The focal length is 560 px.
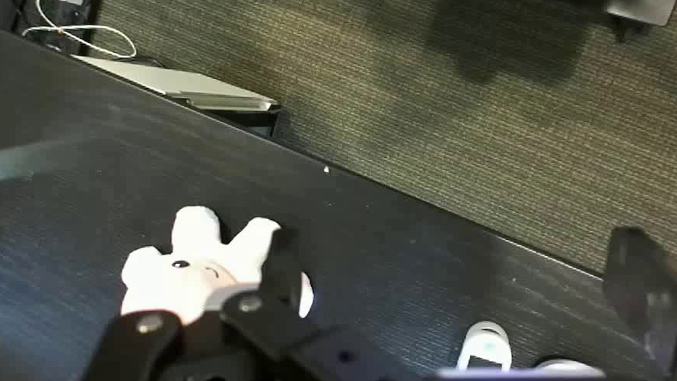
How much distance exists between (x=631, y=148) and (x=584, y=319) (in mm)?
760

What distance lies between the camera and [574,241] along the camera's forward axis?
1.115 meters

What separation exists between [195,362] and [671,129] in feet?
3.759

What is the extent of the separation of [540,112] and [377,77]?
33.3cm

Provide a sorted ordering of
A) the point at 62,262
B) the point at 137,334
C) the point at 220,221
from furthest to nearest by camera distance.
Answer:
the point at 62,262, the point at 220,221, the point at 137,334

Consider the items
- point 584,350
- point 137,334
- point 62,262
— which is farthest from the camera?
point 62,262

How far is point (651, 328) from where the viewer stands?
5.34 inches

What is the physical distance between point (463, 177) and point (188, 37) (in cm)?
67.9

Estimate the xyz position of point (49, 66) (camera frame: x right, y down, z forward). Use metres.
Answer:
(-0.263, -0.113, 0.523)

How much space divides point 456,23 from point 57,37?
911 mm

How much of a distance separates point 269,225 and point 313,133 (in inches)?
30.03

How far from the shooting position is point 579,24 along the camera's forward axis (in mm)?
1062

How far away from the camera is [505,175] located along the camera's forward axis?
1133mm

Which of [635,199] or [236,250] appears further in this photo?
[635,199]

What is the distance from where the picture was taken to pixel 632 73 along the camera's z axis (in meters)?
1.048

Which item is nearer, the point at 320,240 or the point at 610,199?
the point at 320,240

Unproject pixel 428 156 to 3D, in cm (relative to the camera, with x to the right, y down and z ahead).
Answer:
(18.7, -7.1, 116.6)

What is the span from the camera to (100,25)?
1314mm

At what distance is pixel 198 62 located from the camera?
1.273 metres

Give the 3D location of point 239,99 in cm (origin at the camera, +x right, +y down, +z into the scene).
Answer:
(-18.7, -17.1, 107.2)

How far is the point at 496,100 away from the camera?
44.05 inches

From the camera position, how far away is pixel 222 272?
17.93 inches

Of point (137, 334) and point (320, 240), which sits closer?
point (137, 334)
